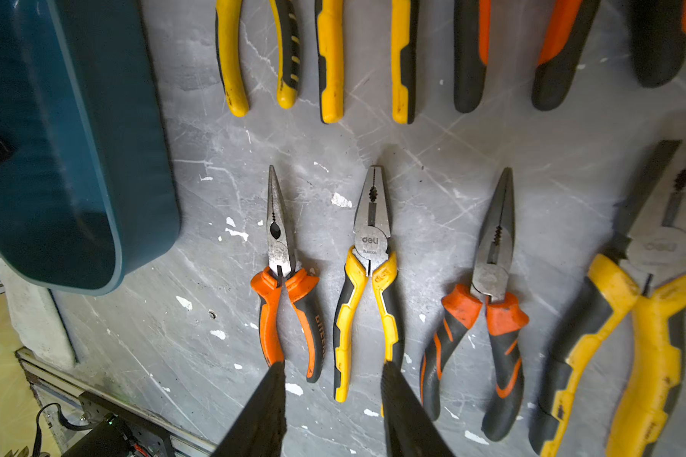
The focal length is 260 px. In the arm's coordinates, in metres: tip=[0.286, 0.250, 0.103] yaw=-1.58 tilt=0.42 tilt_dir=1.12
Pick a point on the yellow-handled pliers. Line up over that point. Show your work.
Yellow-handled pliers: pixel (623, 273)
Going straight down, the gripper lands at: (375, 279)
Gap right in the picture ≈ 0.116 m
Gap up in the picture ≈ 0.024 m
Picture right, in the arm's axes = (cos(yaw), sin(yaw)) = (cos(-1.58), sin(-1.58)) = (-0.009, -1.000)
Picture up, in the arm's axes = (-sin(yaw), cos(yaw)) = (1.000, -0.009)
Move = gap right * picture right + gap up * picture up = 0.116 * (-0.009, -1.000) + 0.024 * (1.000, -0.009) = (0.023, -0.116) m
Target = tip + move = (0.286, 0.250) + (0.023, -0.116) = (0.309, 0.134) m
Length of the move = sqrt(0.023^2 + (-0.116)^2) = 0.118 m
Lined up already (within 0.02 m)? 0.118 >= 0.02, so no
